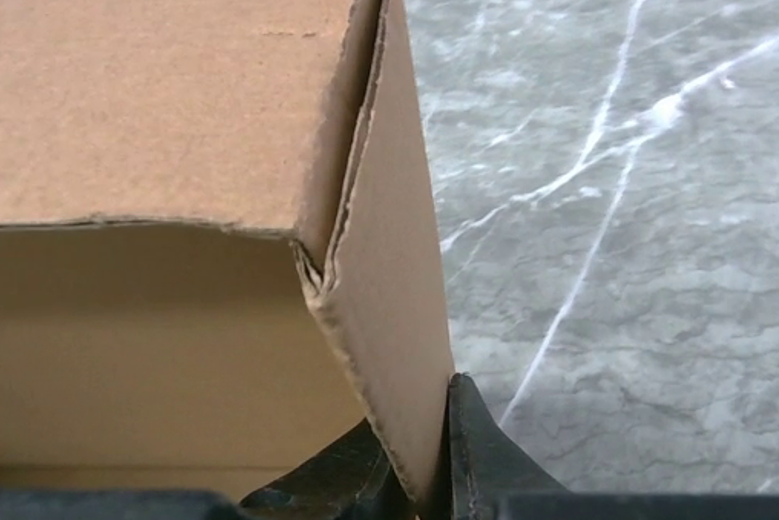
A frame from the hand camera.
Say whether the box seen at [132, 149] is left of the gripper. (Y/N)
Y.
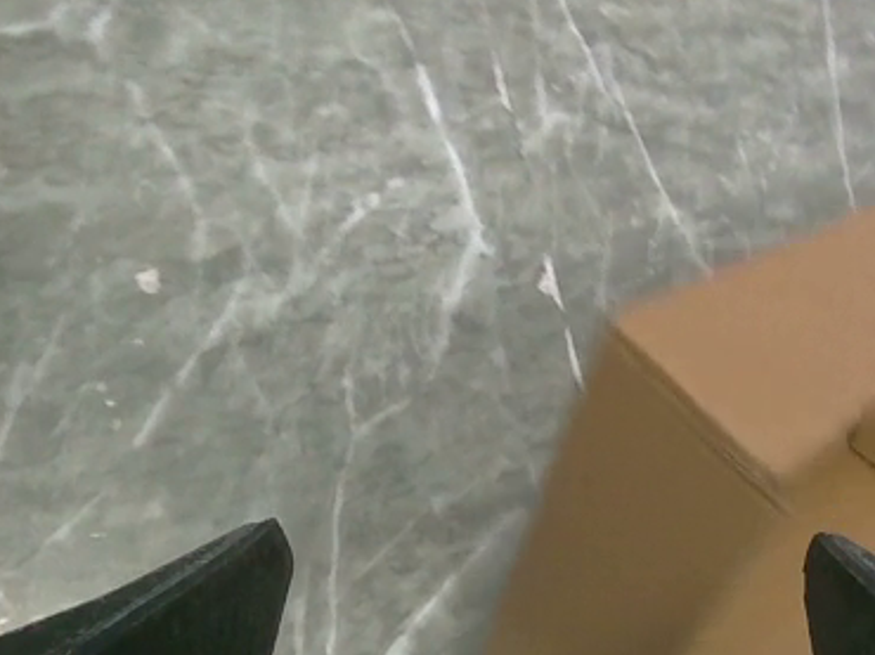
Say whether the cardboard seen at [809, 379] is left of the gripper. (Y/N)
N.
